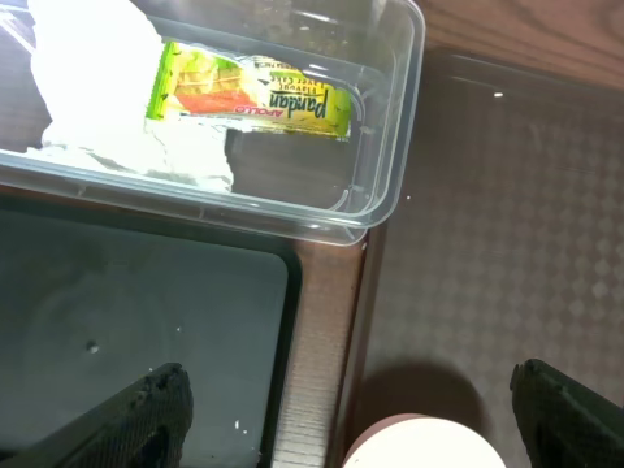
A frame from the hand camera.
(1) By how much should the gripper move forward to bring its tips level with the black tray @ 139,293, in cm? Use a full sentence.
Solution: Projected onto the approach axis, the distance from the fingertips to the black tray @ 139,293 comes to 17.8 centimetres.
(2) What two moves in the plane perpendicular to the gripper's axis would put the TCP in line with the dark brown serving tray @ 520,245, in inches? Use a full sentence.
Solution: In gripper coordinates, pointing the fingers straight at the dark brown serving tray @ 520,245 calls for a shift of 5.4 inches right and 3.2 inches down.
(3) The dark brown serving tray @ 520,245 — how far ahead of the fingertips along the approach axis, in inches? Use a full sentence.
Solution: Depth-wise, along the approach, the dark brown serving tray @ 520,245 lies in front of the fingers by 8.9 inches.
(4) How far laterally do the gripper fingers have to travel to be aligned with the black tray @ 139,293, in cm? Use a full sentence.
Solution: To line the gripper up with the black tray @ 139,293, it needs to move 14.8 centimetres left.
